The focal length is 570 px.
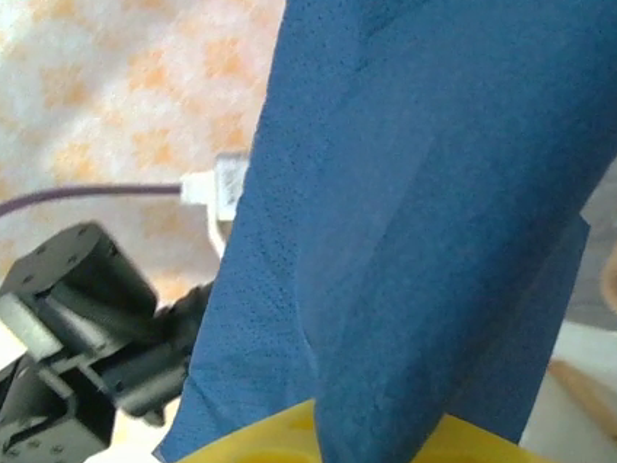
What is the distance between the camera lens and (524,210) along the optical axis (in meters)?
0.065

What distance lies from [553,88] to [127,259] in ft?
1.049

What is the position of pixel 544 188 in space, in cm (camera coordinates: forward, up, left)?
(6.5, 0.5, -2.8)

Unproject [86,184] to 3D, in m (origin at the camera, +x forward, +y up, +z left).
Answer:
(0.717, 0.058, 0.268)

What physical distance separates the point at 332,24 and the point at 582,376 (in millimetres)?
252

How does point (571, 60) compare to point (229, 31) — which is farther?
point (229, 31)

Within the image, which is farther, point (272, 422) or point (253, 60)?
point (253, 60)

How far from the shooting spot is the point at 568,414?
0.294 m

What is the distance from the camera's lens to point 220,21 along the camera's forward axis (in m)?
0.715

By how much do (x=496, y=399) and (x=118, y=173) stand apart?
68.2 cm

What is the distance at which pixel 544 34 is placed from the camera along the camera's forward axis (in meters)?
0.065

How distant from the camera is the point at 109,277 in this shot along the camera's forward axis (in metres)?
0.336

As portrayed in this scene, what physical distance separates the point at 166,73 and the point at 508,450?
70.7cm

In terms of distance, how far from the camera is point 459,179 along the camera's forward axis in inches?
2.65

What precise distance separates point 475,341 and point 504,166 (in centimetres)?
2.1

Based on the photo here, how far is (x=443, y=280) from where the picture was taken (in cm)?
6.6

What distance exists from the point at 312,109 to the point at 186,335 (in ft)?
0.912

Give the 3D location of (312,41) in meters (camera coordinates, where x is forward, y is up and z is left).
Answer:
(0.104, 0.035, -0.001)

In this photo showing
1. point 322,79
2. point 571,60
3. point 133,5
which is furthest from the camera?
point 133,5

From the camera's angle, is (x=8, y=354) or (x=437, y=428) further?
(x=8, y=354)

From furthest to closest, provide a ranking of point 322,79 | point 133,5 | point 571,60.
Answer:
point 133,5 > point 322,79 > point 571,60

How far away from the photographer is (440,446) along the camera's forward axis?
72mm

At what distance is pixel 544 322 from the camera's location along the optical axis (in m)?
0.109
